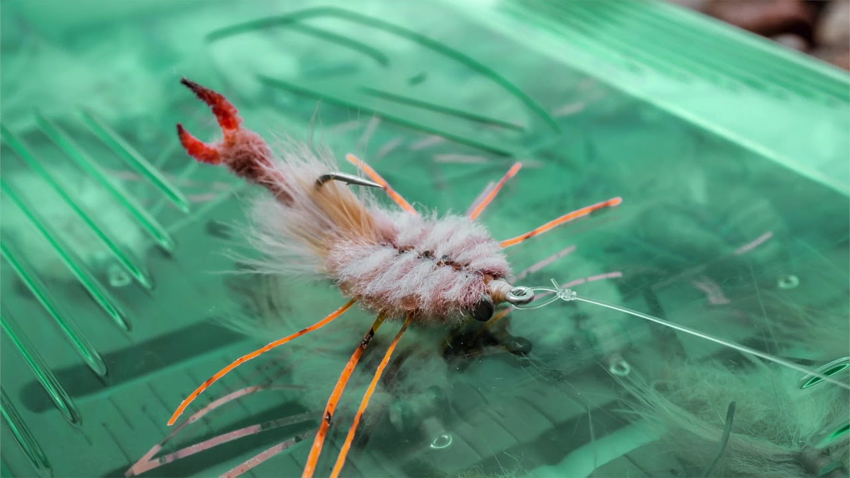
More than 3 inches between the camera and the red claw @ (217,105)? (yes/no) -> Yes
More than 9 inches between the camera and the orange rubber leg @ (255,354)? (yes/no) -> No
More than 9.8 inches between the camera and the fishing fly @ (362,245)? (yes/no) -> No
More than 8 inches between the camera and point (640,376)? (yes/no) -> No
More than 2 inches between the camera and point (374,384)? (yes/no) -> Yes
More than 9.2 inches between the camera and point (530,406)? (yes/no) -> No
